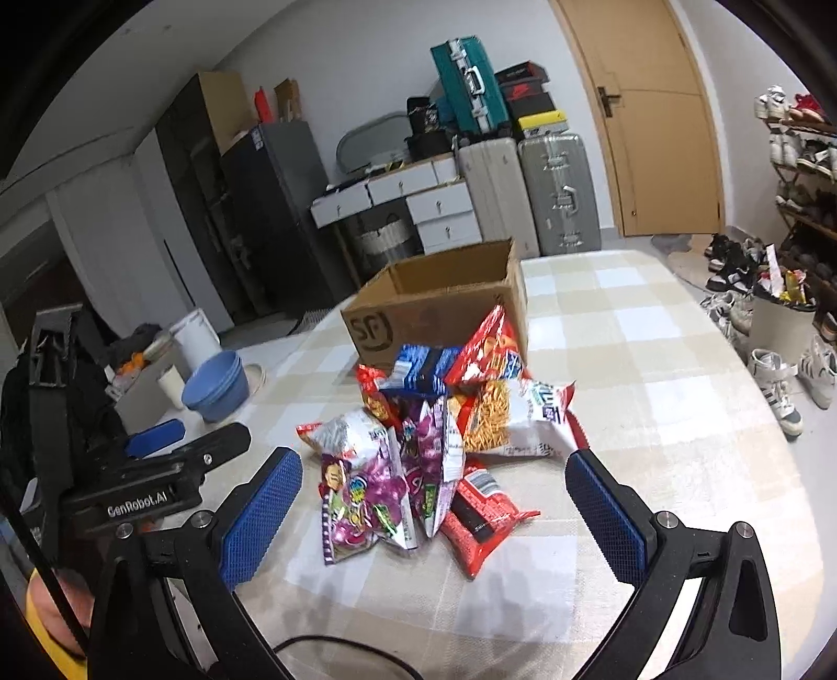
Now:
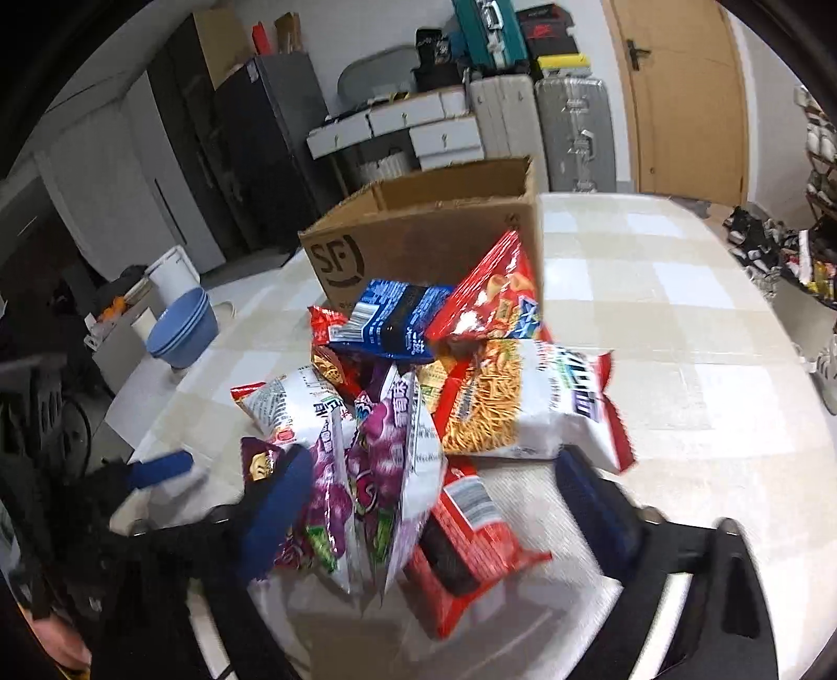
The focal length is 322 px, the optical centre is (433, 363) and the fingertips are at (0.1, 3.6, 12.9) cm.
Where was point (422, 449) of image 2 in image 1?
[452, 440]
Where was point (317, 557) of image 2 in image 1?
[382, 525]
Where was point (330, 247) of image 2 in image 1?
[366, 320]
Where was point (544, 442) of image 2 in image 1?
[527, 440]
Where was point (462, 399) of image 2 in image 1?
[472, 419]
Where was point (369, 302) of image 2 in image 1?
[405, 360]
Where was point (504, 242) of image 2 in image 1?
[493, 314]
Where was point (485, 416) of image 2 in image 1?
[487, 426]
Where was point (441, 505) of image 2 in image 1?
[463, 486]
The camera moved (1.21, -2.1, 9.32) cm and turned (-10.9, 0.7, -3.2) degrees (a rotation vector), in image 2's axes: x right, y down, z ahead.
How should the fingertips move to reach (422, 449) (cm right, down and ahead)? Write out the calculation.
Same point in image 1: (452, 440)
Lens distortion: small
Without the rotation = (452, 440) rotated by (10.9, -0.7, 3.2) degrees = (445, 378)
Shift in y = 378 − 449 = -71 px
Pixels from centre = 378 − 363 = 15 px
Depth = (focal length × move down − pixels from centre × move ahead) ÷ shift = (322 × (-2.1) − 15 × 9.32) ÷ (-71) = (-676.2 − 139.8) ÷ (-71) = -816 ÷ (-71) = 11.5 cm
Right of the camera = (x − centre x) × depth ÷ focal length = (422 − 433) × 11.5 ÷ 322 = -0.4 cm
Down from the camera = (y − centre y) × depth ÷ focal length = (449 − 363) × 11.5 ÷ 322 = 3.1 cm
Offset = (right, down, depth) − fingertips = (-0.4, 3.1, 11.5) − (0.1, 3.6, 12.9) = (-0.5, -0.5, -1.4) cm
Would closing now pinch that exact spot? yes
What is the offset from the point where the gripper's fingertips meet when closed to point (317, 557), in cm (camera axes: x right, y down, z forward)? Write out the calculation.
Same point in image 1: (382, 525)
Lens distortion: too large to triangulate
Depth ≈ 12.9 cm
Right of the camera ≈ -5.6 cm
Down from the camera ≈ 9.5 cm
Offset = (right, down, depth) − fingertips = (-5.6, 9.5, 12.9) − (0.1, 3.6, 12.9) = (-5.7, 5.9, 0.0) cm
Would closing now pinch that exact spot? no
